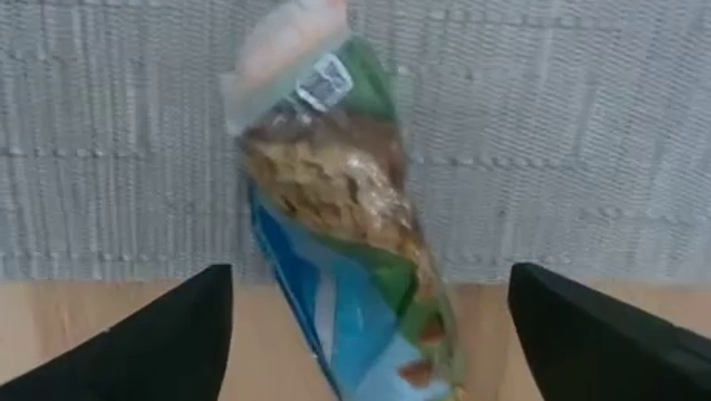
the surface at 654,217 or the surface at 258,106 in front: The surface at 258,106.
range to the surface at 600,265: 0.125 meters.
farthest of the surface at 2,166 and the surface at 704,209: The surface at 704,209.
